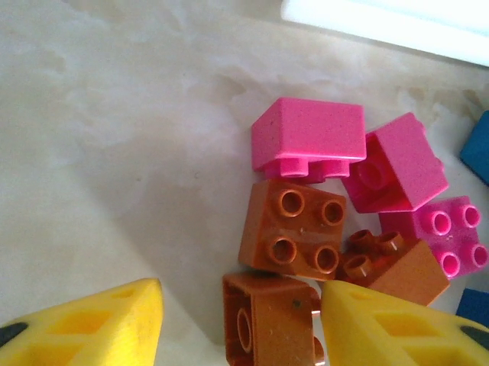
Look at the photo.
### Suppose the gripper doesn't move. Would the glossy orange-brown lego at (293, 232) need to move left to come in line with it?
Yes.

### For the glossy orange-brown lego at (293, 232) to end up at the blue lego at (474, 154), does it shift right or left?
Right.

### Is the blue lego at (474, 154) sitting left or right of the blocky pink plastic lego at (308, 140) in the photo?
Right.

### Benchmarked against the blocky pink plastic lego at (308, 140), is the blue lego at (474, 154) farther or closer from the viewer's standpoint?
Farther.

